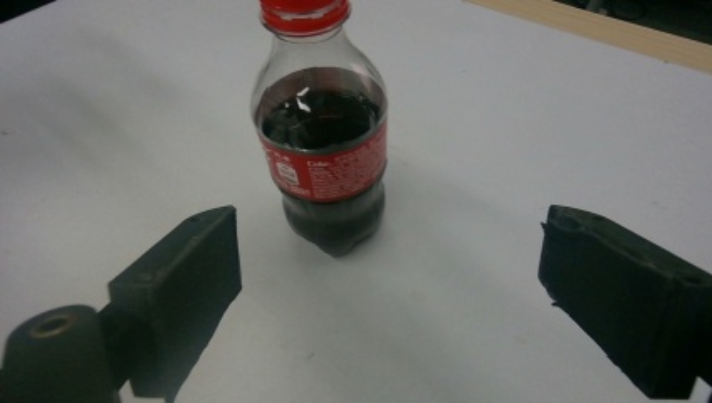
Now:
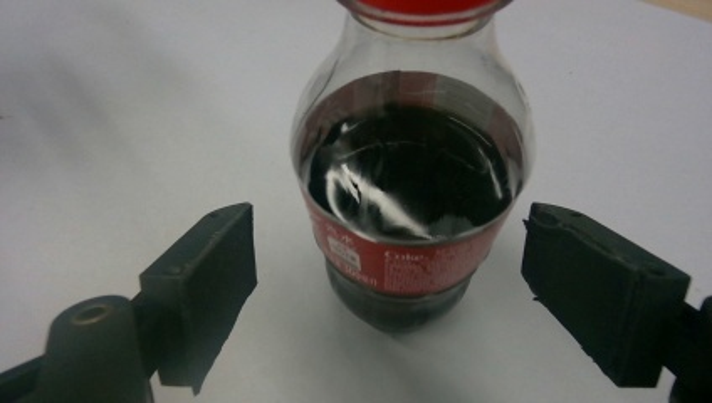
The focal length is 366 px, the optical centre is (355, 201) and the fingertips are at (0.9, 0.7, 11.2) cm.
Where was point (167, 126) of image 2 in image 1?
[160, 128]
